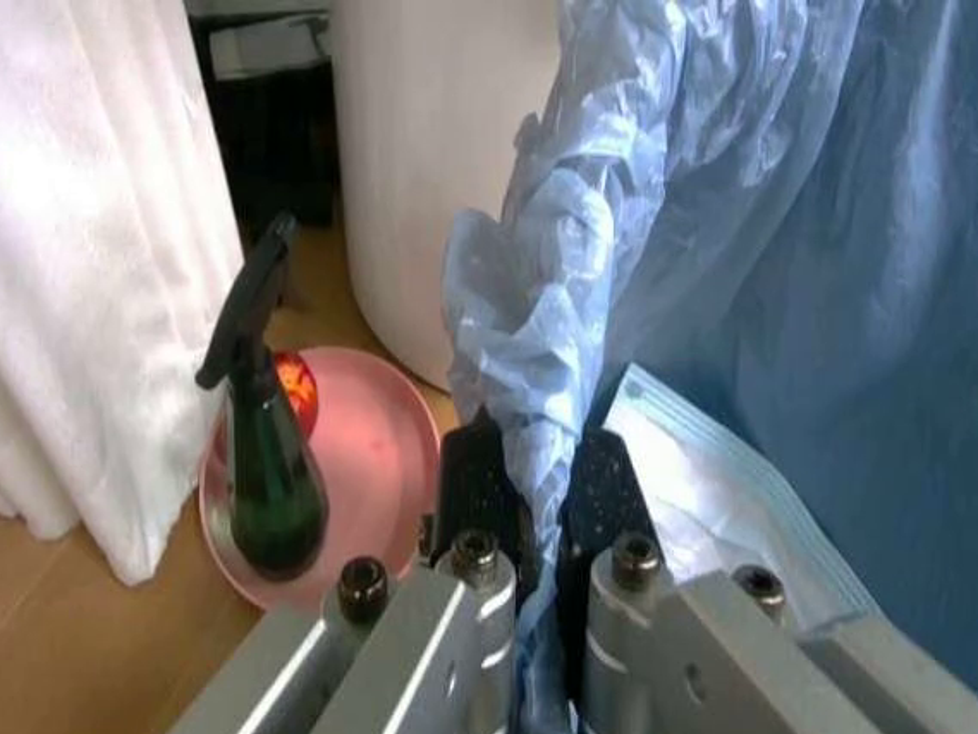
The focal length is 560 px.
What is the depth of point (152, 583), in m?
0.456
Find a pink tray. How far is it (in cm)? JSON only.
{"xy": [378, 483], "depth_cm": 52.1}
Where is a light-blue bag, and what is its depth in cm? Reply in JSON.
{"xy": [757, 256], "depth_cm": 20.9}
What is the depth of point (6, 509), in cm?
45.1
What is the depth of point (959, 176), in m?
0.174
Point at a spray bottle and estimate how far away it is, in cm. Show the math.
Location: (265, 466)
Opposite edges: (242, 265), (276, 579)
Size in pixels = sqrt((276 - 242)^2 + (579 - 265)^2) = 316 px
Actual size ≈ 21.2 cm
Depth = focal length * actual size / size in pixels = 560 * 21.2 / 316 = 37.6 cm
